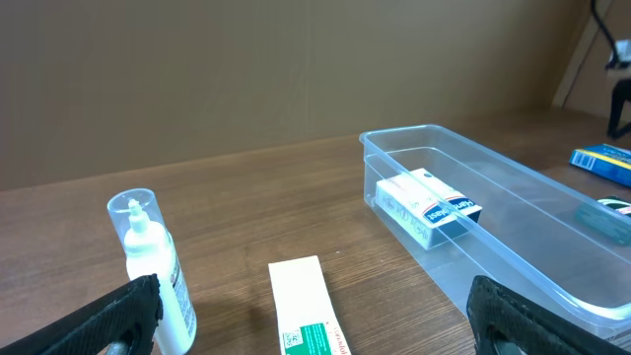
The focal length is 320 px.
Query: How far am I from the bottle, measured at the fingertips?
Result: Approximately 16 centimeters
